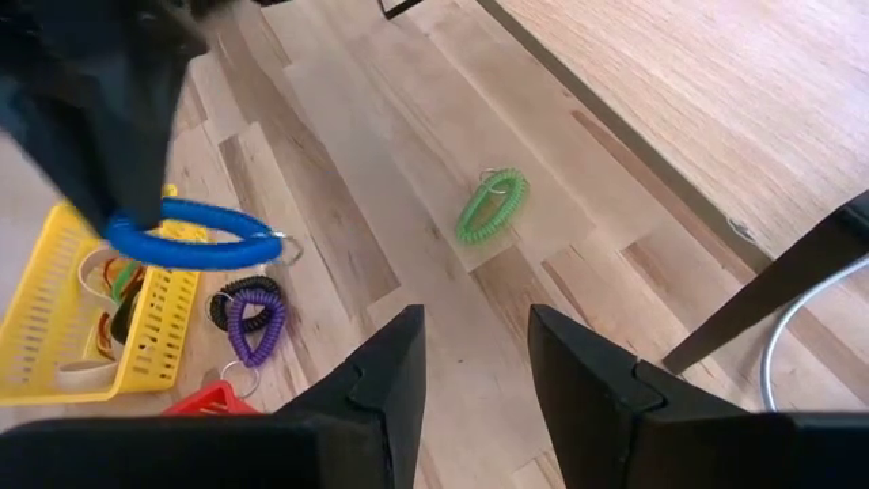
Is it wrong to say the purple coil at (258,298) isn't to the right of the green coil at (508,181)?
Answer: No
Suppose a straight sweep across the picture passes the purple coil at (258,298) and then the green coil at (508,181). Does it end on the left or right side?
Answer: Right
